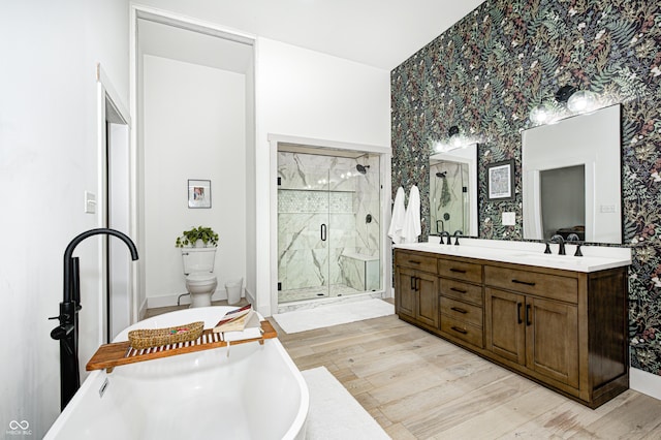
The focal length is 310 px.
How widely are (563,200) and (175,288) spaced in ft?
14.6

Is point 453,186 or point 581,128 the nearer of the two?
point 581,128

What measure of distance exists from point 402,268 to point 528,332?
1.43 m

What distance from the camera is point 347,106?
4266 mm

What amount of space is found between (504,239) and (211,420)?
276 cm

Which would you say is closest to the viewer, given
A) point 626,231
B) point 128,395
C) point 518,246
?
point 128,395

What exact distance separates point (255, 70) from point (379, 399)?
11.9ft

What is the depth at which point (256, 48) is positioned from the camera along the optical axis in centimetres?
372

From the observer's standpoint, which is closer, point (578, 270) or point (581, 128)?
point (578, 270)

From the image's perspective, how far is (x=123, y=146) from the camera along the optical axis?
9.20 ft

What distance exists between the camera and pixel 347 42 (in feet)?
12.6

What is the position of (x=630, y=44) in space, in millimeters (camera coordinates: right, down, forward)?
(2005, -1170, 2074)

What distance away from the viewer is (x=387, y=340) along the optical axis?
2949 mm

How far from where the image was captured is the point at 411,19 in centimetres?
338

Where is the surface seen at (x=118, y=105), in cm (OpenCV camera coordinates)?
(-165, -89, 242)

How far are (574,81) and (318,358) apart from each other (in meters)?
2.97

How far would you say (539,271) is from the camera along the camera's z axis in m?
2.11

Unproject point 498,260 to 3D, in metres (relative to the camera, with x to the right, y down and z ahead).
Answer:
(1.29, 0.31, 2.39)

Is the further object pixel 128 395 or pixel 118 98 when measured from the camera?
pixel 118 98

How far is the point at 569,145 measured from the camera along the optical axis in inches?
95.1

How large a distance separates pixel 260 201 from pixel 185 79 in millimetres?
2130

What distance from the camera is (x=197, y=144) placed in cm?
433

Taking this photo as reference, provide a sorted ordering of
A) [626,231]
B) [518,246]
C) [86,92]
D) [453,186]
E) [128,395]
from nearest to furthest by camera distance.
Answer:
1. [128,395]
2. [86,92]
3. [626,231]
4. [518,246]
5. [453,186]
